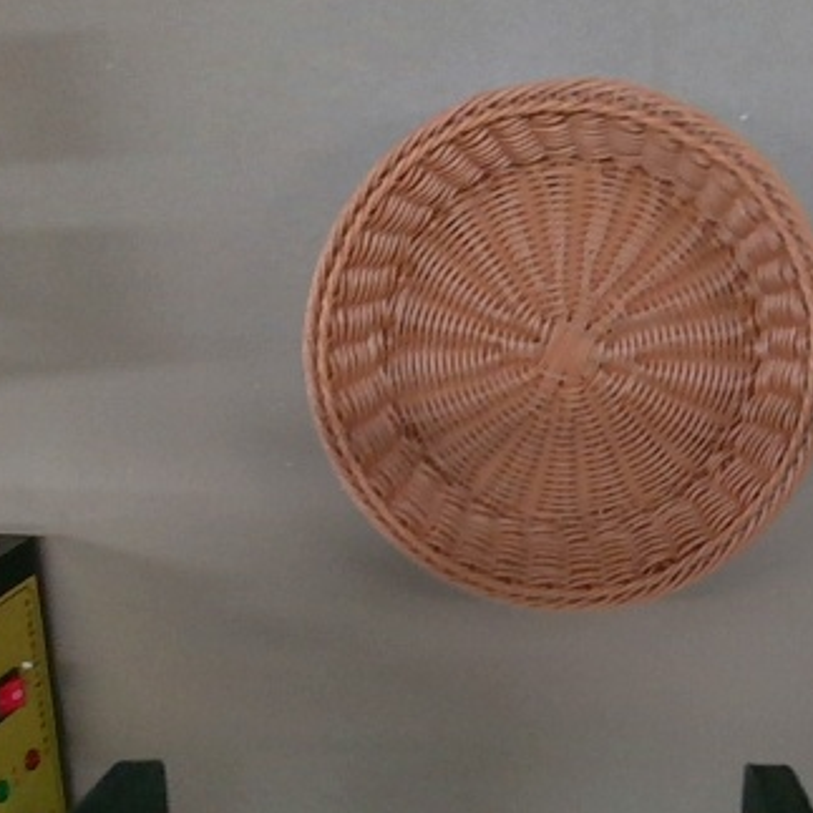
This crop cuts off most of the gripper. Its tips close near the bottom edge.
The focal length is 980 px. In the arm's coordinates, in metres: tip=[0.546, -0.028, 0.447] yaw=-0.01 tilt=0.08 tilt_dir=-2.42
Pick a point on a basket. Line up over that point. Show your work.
Basket: at (570, 328)
Going straight down, the gripper lands at: (554, 395)
Error right in the picture ≈ 0.010 m
Error up in the picture ≈ 0.040 m
Picture right, in the arm's axes = (cos(yaw), sin(yaw)) = (cos(-0.01), sin(-0.01)) = (1.000, -0.010)
Picture up, in the arm's axes = (-sin(yaw), cos(yaw)) = (0.010, 1.000)
Move = error right × picture right + error up × picture up = 0.010 × (1.000, -0.010) + 0.040 × (0.010, 1.000) = (0.010, 0.040) m
Goal = tip + move = (0.546, -0.028) + (0.010, 0.040) = (0.556, 0.012) m
Length of the move = √(0.010² + 0.040²) = 0.041 m
Lined up already (within 0.02 m)? 0.041 ≥ 0.02, so no
